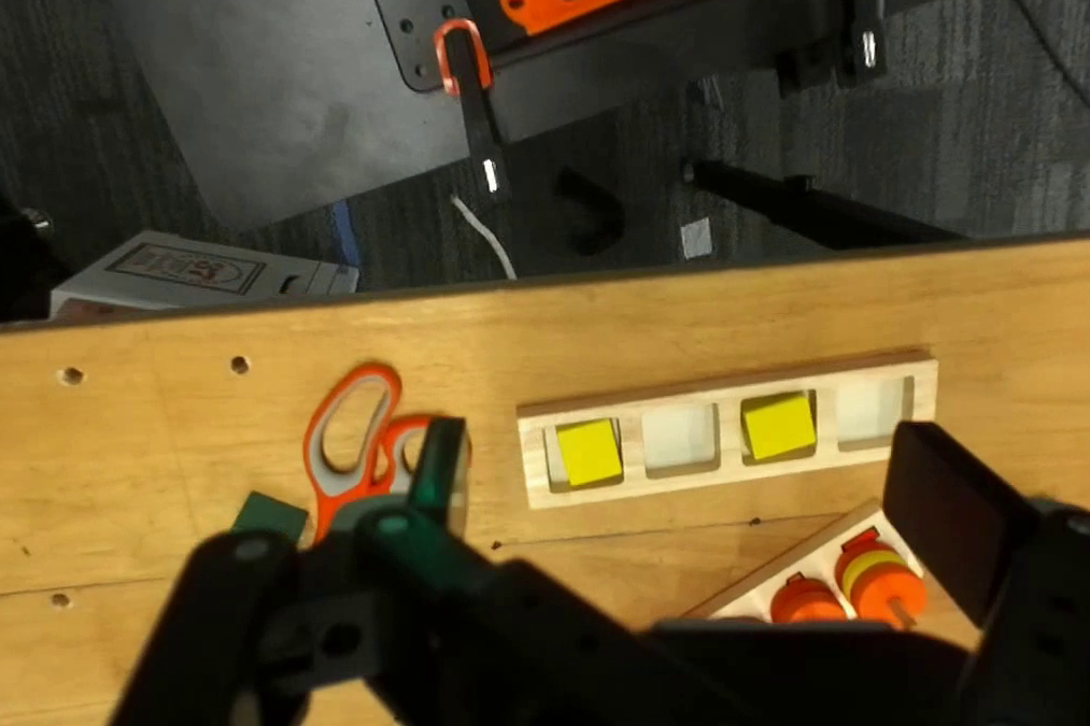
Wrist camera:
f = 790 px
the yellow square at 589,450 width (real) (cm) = 2.8
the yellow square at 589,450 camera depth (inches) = 15.7
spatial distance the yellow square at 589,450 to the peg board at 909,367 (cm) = 16.5
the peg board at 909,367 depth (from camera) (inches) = 15.5
